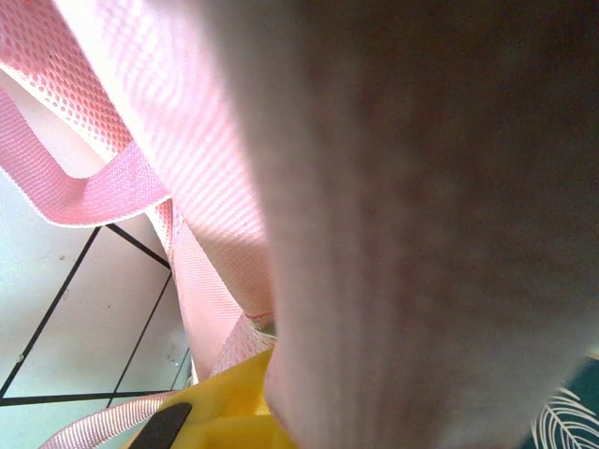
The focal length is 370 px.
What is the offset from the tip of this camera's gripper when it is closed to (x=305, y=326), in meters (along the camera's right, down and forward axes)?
(0.000, -0.020, -0.041)

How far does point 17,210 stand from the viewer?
0.519 ft

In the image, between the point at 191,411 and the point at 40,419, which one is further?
the point at 40,419

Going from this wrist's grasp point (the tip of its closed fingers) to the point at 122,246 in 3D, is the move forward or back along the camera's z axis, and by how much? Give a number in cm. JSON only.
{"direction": "forward", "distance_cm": 13.9}

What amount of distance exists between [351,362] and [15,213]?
0.169 meters

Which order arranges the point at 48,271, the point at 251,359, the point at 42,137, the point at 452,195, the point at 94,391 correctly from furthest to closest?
the point at 94,391, the point at 48,271, the point at 42,137, the point at 251,359, the point at 452,195

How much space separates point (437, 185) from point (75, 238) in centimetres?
20.2

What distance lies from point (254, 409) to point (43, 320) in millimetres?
170

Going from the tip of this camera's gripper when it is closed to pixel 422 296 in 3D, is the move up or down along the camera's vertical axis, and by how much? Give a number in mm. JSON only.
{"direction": "up", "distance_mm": 25}

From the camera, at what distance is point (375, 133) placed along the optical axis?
42 millimetres

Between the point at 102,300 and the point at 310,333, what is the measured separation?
0.708 ft

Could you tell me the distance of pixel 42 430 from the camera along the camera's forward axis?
0.683 feet

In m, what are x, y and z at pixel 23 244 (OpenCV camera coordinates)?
(-0.124, 0.008, 0.166)

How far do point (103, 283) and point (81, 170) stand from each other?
0.260 ft

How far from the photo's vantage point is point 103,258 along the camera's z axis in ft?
0.717

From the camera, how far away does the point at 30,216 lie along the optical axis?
0.165 m

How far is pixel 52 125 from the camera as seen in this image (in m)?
0.157

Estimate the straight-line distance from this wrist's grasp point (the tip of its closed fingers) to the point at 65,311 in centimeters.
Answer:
16.8

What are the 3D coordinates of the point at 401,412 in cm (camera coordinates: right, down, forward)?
(1.5, 2.7, 5.4)

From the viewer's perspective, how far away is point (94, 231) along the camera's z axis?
0.206m

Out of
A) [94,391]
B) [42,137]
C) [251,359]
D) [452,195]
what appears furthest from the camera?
[94,391]

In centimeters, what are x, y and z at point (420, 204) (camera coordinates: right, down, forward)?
(1.5, -0.3, 4.4)

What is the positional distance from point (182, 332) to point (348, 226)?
33.9cm

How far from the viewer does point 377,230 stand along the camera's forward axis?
4.6 centimetres

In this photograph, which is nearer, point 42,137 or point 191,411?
point 191,411

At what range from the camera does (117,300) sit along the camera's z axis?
0.794 ft

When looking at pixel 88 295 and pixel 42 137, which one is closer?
pixel 42 137
